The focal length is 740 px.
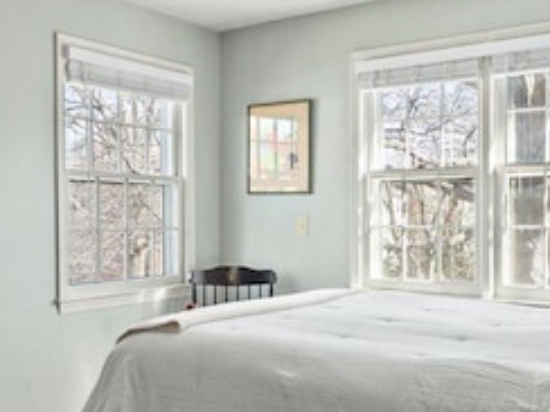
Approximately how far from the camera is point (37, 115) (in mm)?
3960

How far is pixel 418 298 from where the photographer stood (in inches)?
141

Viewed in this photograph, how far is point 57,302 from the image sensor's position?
13.2ft

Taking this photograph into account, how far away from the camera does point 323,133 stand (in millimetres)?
4871

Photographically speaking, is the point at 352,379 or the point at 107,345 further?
the point at 107,345

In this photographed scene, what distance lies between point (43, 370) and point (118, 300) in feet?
2.22

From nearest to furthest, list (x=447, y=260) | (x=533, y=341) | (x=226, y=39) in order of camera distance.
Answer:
(x=533, y=341) → (x=447, y=260) → (x=226, y=39)

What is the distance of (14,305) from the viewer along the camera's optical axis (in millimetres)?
3775

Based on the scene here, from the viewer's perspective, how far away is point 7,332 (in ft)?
12.2

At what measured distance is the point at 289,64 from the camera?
5.02 meters

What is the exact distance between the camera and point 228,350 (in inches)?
93.3

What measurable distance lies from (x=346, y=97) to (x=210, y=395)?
2842mm

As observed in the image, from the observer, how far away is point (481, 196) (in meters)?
4.33

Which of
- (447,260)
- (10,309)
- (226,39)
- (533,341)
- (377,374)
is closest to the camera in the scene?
(377,374)

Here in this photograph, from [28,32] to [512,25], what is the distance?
8.43 ft

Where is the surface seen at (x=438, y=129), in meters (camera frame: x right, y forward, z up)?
(0.94, 4.54, 0.43)

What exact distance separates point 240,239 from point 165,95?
1108 millimetres

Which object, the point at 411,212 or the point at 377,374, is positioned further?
the point at 411,212

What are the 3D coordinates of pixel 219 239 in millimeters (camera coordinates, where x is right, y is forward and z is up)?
(-401, 5278, -249)

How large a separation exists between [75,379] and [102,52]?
1.89m

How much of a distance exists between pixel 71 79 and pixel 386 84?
72.9 inches

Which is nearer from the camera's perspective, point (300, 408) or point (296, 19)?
point (300, 408)

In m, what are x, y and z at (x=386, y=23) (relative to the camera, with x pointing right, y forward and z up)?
(0.65, 4.64, 1.07)
